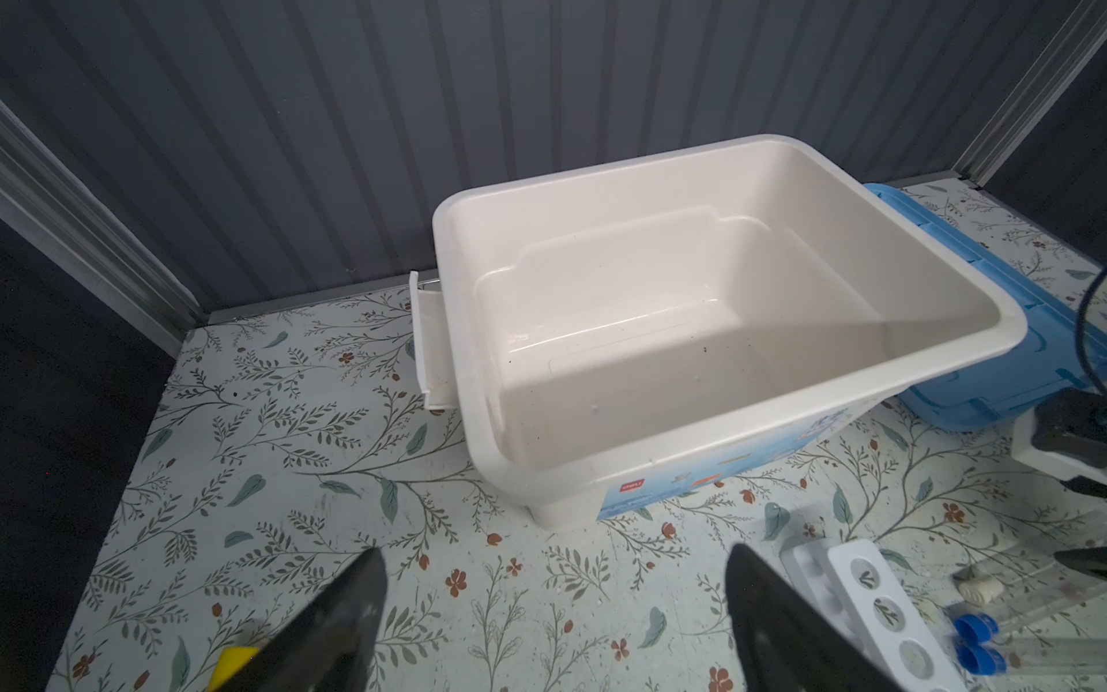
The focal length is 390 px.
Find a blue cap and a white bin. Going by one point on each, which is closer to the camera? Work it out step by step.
Blue cap: at (978, 659), depth: about 26.0 cm
White bin: at (689, 304), depth: about 45.3 cm
Comparison: 26.0 < 45.3
Closer to the camera: blue cap
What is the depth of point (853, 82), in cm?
49.7
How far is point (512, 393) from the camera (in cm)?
39.6
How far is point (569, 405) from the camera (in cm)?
38.7
